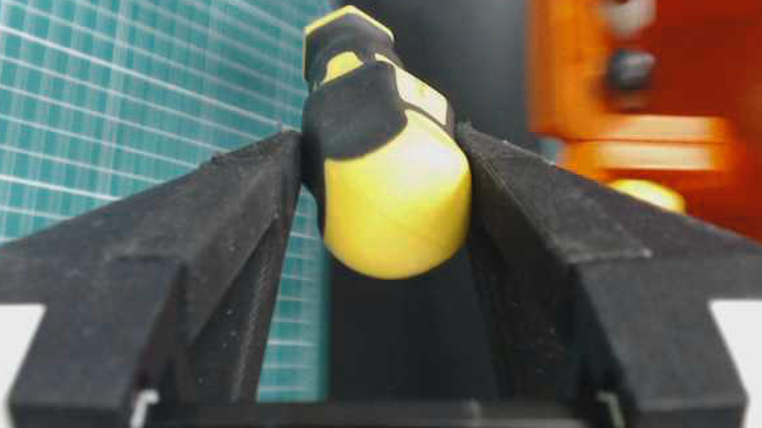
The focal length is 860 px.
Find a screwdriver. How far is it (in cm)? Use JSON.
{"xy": [387, 176], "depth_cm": 12.9}
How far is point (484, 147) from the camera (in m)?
0.137
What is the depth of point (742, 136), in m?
0.424
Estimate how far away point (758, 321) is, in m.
0.078
